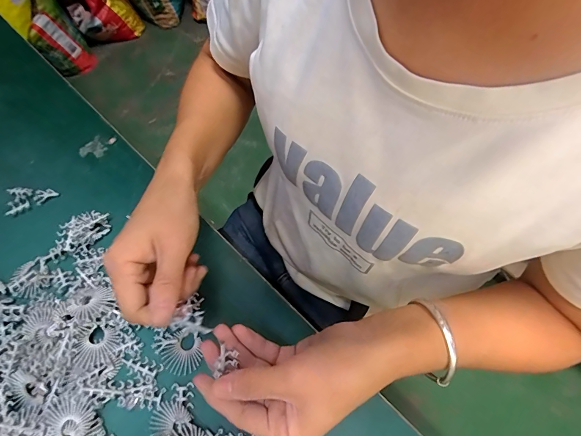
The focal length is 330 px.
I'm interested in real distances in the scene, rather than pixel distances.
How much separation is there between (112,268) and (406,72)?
0.222 meters

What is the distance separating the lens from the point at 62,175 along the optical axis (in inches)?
16.41

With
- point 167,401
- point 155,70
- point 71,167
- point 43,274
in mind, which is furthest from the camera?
point 155,70

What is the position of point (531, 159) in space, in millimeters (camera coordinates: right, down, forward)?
(122, -30, 167)

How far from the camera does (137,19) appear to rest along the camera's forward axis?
1610 millimetres

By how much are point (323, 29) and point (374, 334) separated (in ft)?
0.661

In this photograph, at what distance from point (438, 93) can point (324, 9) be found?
0.090 metres

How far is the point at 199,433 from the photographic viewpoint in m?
0.295

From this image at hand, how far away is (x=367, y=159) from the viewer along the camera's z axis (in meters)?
0.215

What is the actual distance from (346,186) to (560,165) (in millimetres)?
115

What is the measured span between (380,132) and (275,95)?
0.083m

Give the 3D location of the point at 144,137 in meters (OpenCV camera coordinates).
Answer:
(-0.585, -0.323, 1.339)

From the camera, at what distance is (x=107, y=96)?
1.403m

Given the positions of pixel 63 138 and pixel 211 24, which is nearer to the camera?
pixel 211 24

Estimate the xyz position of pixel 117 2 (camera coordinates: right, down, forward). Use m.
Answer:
(-0.793, -0.990, 1.528)

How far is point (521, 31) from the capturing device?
0.148 metres

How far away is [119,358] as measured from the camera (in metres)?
0.328

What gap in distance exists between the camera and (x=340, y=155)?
0.224 metres

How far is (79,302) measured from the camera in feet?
1.077

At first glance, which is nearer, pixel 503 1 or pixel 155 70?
pixel 503 1

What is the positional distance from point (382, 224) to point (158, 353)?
0.258 metres

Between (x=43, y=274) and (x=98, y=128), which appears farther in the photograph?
(x=98, y=128)

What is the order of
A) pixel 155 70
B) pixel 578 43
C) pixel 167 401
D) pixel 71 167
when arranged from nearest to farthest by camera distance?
pixel 578 43 → pixel 167 401 → pixel 71 167 → pixel 155 70
